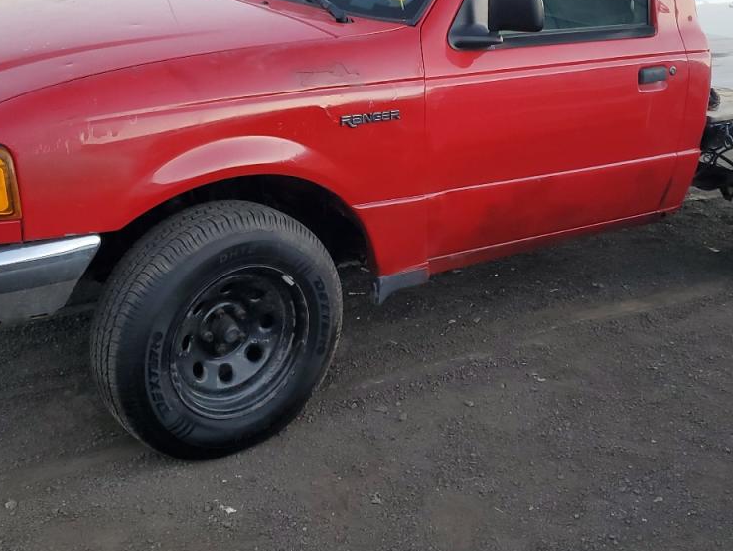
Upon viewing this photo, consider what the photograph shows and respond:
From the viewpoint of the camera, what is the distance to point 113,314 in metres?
2.92

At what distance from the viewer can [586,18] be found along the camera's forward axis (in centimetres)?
384

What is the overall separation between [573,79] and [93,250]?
197 cm

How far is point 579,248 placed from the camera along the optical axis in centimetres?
540

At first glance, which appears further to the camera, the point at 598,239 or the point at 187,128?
the point at 598,239

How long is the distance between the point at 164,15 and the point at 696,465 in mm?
2457

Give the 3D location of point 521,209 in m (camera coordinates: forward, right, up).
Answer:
(3.84, 0.62, 0.27)

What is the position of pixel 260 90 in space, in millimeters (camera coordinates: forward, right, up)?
(2987, -331, 580)

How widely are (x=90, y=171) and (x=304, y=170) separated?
27.5 inches

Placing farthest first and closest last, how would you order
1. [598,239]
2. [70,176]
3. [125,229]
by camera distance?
[598,239], [125,229], [70,176]

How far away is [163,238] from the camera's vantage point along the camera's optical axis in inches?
116

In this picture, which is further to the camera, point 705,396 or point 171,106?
point 705,396

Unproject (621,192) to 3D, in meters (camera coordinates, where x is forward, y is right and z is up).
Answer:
(4.15, 1.11, 0.36)

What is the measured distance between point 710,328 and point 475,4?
2033 mm

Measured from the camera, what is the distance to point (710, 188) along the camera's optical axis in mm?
5174

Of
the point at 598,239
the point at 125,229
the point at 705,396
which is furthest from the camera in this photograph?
the point at 598,239

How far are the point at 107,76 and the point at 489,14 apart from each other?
1.36 meters

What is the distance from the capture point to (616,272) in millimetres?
5110

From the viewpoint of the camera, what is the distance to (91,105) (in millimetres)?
2729

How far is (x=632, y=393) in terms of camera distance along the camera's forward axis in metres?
3.88

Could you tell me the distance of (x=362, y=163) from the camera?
327 cm

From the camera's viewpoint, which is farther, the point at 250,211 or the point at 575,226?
the point at 575,226

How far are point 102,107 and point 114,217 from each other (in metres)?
0.32
